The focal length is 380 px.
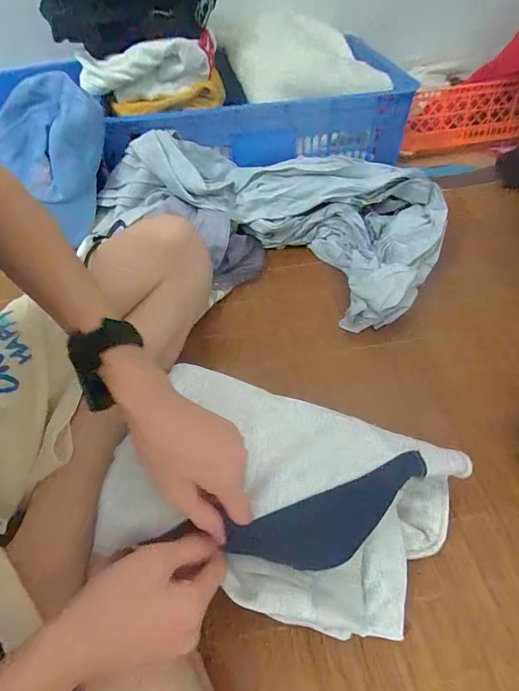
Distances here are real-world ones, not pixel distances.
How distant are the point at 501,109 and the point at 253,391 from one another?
883 millimetres

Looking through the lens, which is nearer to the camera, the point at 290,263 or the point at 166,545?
the point at 166,545

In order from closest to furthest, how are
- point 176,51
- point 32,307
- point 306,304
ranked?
1. point 32,307
2. point 306,304
3. point 176,51

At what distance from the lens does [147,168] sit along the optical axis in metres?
0.646

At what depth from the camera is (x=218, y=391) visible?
427 mm

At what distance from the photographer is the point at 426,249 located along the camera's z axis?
1.931 ft

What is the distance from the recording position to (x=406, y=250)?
0.599 metres

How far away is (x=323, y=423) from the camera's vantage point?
1.336 feet

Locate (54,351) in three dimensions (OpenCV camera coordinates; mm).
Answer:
(-235, 7, 432)

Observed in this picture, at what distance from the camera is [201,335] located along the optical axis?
56.5 cm

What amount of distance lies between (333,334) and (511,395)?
252mm

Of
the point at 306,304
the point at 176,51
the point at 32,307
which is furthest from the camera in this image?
the point at 176,51

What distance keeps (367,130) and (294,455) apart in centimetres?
68.1

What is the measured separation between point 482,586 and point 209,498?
30.7 centimetres

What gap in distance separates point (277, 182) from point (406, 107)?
0.325m

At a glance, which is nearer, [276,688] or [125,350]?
[125,350]

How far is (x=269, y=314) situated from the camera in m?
0.606

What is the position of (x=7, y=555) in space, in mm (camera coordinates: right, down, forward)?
(-243, 203, 363)

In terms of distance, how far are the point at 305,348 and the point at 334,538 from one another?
0.957 feet

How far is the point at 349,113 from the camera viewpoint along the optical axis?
72.1 centimetres

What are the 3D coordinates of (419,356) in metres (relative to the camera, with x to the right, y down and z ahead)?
(0.234, 0.016, 0.553)

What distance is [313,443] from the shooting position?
1.267 ft

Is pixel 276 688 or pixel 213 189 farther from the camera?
pixel 213 189
